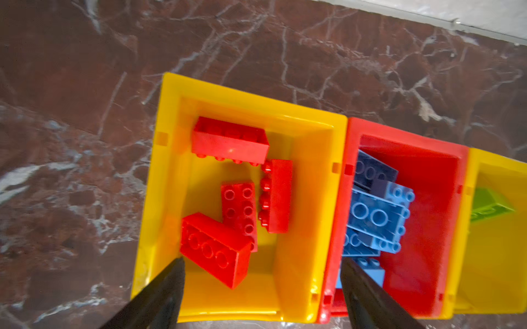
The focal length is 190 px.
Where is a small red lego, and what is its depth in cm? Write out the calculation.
Pixel: (275, 184)
Edge pixels: (260, 195), (290, 197)
Span in the image = √((290 − 260)² + (197 − 195)²) = 30 px
Physical span ≈ 3.0 cm
Depth = focal length × physical span / span in the image = 190 × 3.0 / 30 = 19.0 cm
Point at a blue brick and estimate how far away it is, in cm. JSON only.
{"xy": [387, 190], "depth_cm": 18.1}
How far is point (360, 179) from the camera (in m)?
0.201
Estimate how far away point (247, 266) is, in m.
0.156
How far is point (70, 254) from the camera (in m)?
0.166
